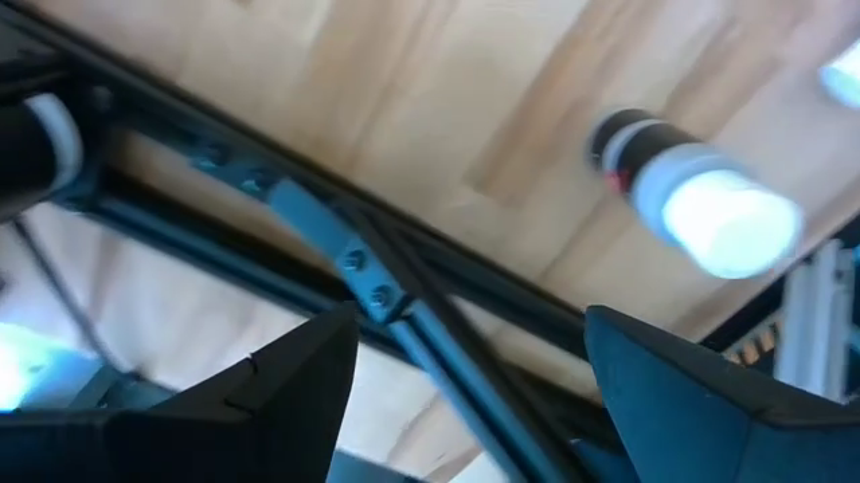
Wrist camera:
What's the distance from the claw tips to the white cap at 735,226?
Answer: 7.7 centimetres.
